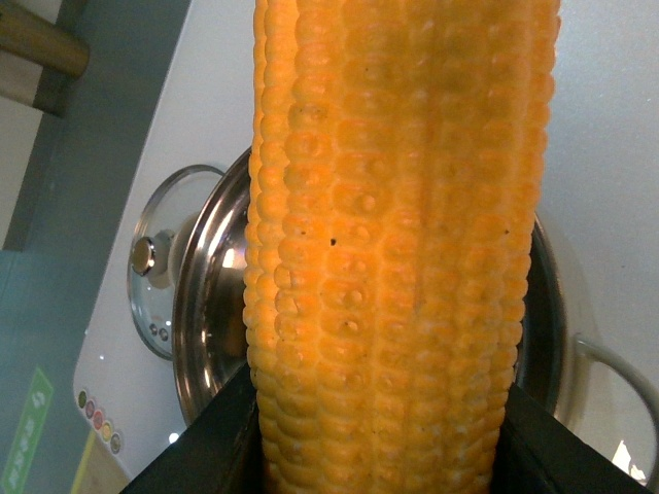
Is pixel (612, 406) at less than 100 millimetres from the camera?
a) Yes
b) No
b) No

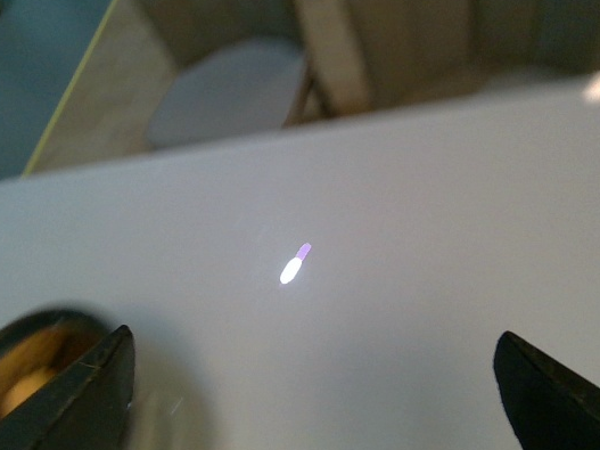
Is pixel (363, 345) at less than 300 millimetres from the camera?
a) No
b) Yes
a) No

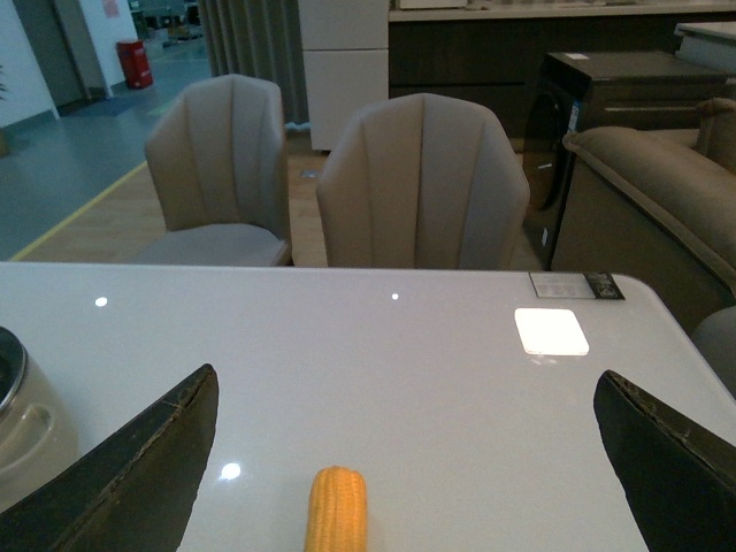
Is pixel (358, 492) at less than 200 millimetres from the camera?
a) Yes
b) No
b) No

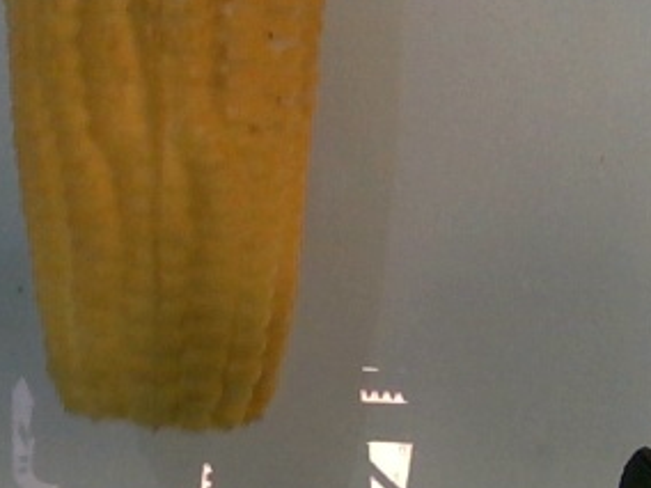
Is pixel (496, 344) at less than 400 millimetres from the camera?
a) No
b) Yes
b) Yes

